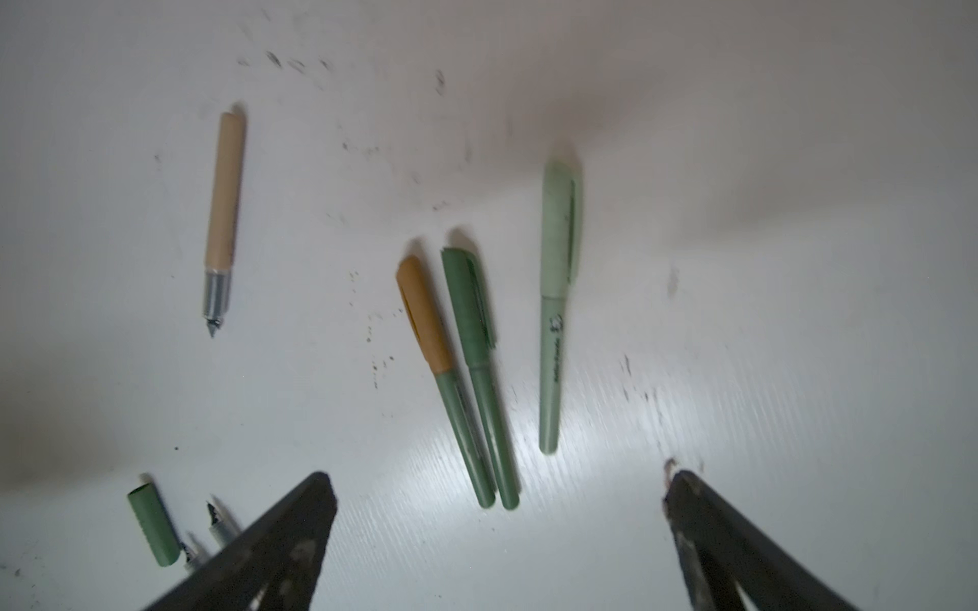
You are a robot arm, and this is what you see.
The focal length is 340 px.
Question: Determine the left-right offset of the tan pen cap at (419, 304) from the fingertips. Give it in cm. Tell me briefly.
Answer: 4.0 centimetres left, approximately.

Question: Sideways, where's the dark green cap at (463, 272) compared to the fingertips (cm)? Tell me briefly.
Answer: 1.6 centimetres left, approximately.

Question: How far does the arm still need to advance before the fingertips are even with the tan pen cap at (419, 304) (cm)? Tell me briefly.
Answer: Approx. 9.2 centimetres.

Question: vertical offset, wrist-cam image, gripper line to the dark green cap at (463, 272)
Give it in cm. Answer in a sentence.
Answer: Moving 2.2 centimetres up aligns it.

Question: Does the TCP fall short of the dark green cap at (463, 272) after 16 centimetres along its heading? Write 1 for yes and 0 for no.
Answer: 0

